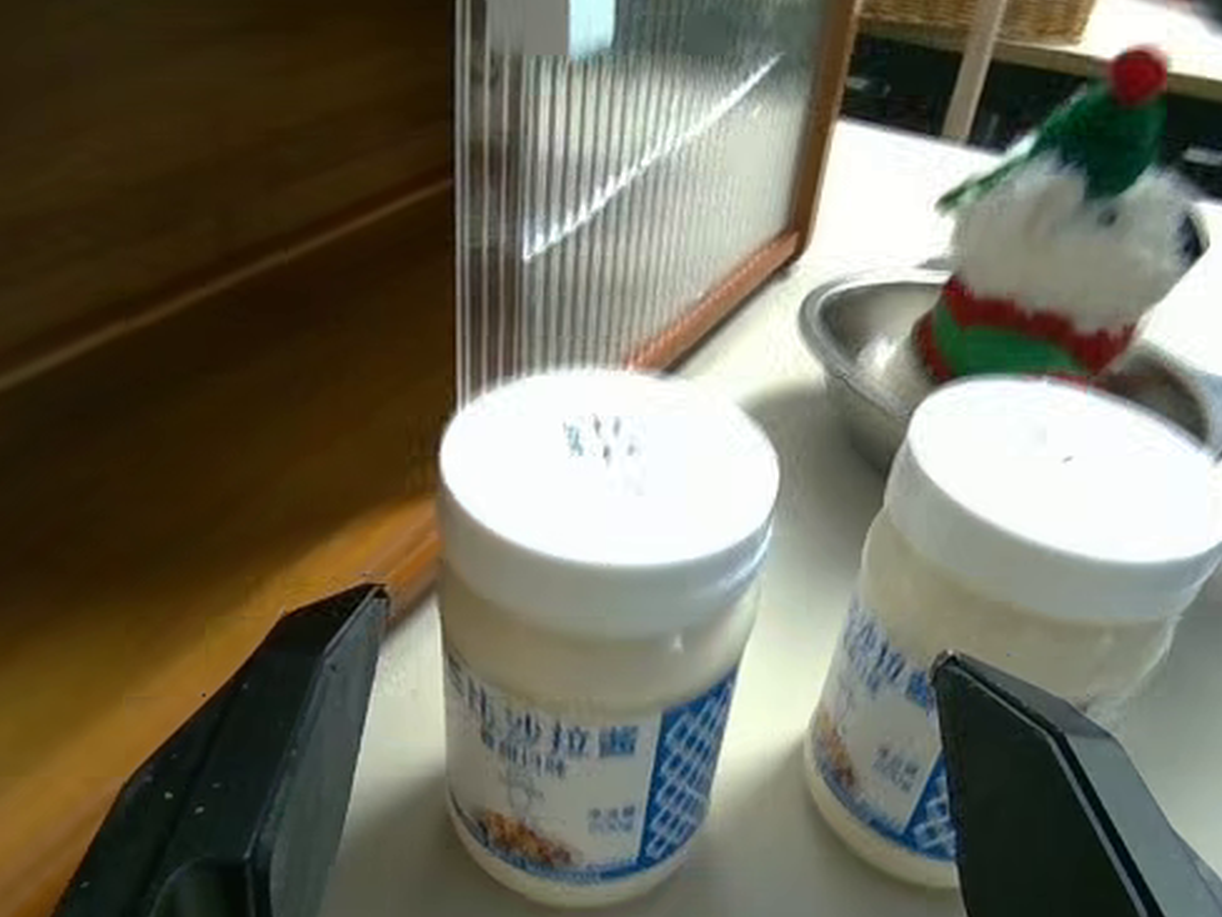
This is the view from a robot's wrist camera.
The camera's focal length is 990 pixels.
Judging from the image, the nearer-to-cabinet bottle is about 103mm long.
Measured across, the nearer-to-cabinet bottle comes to 52mm.
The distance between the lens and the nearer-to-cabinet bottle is 153mm.
